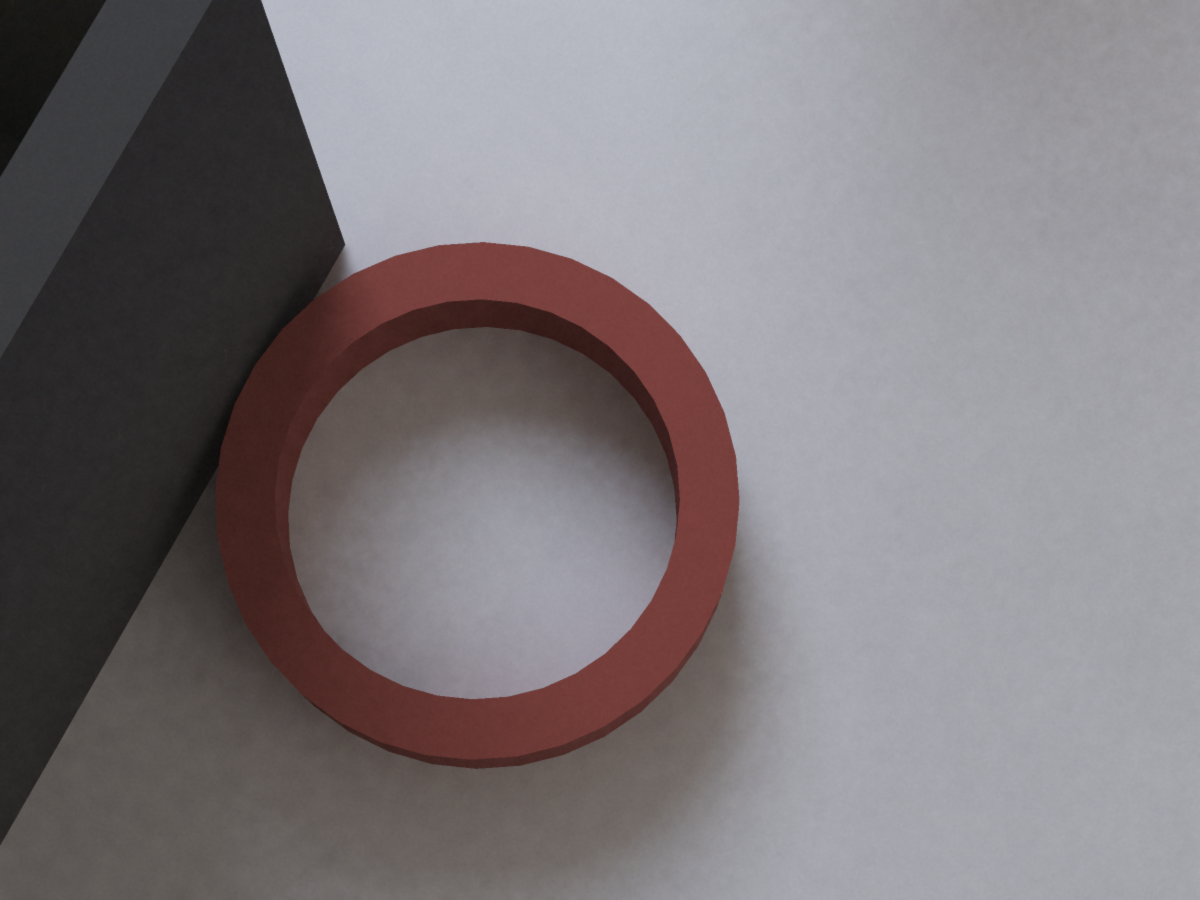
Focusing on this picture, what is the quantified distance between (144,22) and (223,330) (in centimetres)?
11.5

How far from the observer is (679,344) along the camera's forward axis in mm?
552

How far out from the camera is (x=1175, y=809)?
22.07 inches

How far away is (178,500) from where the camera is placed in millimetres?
554

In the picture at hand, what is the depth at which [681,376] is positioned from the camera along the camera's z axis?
21.70 inches

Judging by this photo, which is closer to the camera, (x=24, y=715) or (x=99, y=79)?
(x=99, y=79)

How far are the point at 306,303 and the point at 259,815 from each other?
0.329 ft

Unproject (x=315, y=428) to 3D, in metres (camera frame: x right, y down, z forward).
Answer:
(-0.056, -0.004, 0.574)

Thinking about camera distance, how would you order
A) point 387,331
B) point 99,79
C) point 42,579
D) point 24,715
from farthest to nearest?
point 387,331, point 24,715, point 42,579, point 99,79

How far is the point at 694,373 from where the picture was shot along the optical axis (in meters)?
0.55

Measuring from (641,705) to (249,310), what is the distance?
0.10 m

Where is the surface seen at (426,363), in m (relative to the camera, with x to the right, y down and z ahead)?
(-0.034, -0.017, 0.576)

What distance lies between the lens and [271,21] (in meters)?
0.59

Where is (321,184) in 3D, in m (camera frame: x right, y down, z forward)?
(-0.051, -0.049, 0.534)

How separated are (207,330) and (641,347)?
0.289ft

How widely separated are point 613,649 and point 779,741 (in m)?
0.04

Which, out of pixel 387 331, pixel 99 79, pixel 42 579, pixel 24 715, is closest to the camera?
pixel 99 79

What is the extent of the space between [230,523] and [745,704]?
0.345 ft

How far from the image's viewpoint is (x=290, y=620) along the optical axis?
543 mm

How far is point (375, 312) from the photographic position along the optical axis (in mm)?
553

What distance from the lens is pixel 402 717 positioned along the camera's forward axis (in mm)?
540

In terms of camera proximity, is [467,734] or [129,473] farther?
[467,734]

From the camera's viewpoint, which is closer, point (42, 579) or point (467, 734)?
point (42, 579)
